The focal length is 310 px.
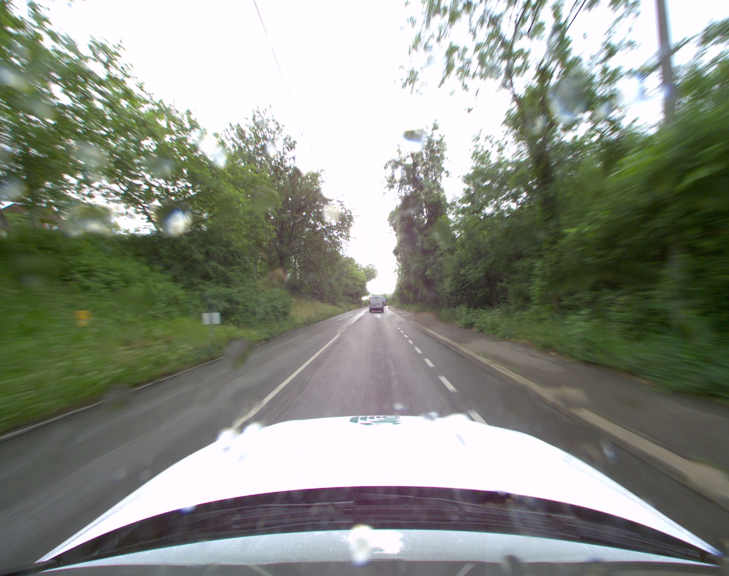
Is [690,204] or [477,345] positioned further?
[477,345]

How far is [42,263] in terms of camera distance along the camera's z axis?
1091 centimetres

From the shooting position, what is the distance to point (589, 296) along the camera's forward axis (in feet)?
23.8

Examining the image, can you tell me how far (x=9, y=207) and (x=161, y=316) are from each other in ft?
15.9

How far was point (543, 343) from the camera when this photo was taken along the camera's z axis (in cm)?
775

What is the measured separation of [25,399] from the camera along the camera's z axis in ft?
15.7

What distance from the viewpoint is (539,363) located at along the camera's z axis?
638 cm

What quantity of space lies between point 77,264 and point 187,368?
6644mm

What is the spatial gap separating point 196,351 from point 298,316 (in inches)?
526

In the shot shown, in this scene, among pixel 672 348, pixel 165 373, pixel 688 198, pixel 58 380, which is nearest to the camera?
pixel 688 198

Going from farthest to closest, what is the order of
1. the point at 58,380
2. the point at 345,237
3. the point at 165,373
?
the point at 345,237, the point at 165,373, the point at 58,380

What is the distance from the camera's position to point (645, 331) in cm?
592

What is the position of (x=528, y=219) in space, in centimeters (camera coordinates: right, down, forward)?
(567, -230, 1052)

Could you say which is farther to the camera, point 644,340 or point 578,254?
point 578,254

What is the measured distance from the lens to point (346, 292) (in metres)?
67.3

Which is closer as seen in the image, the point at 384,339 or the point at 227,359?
the point at 227,359

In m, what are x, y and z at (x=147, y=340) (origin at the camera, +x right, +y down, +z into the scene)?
(-6.64, 1.61, 9.50)

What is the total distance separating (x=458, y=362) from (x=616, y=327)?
333 cm

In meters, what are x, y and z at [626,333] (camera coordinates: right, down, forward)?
(5.18, 0.88, 5.93)

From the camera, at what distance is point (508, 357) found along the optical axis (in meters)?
7.25

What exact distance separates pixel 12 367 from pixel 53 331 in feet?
8.16

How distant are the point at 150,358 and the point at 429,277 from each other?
17.1 m

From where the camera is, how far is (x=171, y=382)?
291 inches
